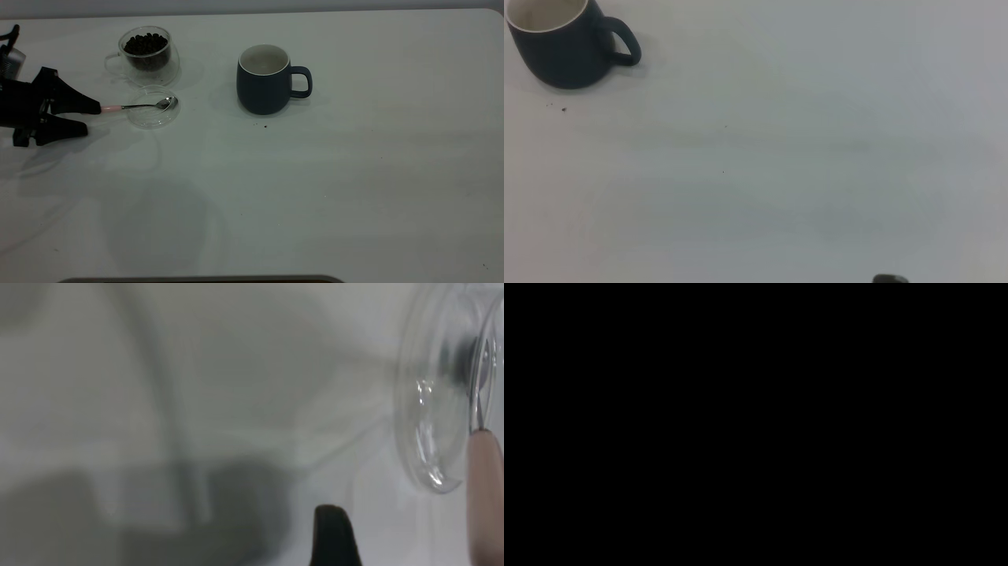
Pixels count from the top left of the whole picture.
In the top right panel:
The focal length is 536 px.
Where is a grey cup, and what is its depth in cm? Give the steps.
Pixel: (559, 42)
Endpoints: (520, 54), (602, 13)
Size in the image = sqrt((602 - 520)^2 + (54 - 13)^2) = 92 px
Real size ≈ 9.6 cm
Depth = focal length * real size / size in the image = 536 * 9.6 / 92 = 55.9 cm
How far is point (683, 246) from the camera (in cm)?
49.5
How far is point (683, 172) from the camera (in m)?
0.535
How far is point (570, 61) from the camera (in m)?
0.552
